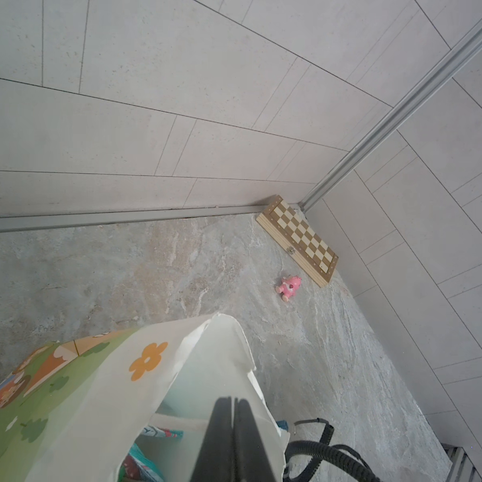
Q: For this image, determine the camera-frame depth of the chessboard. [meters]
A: 0.715
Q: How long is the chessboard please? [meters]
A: 0.242
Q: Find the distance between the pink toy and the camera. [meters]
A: 0.611
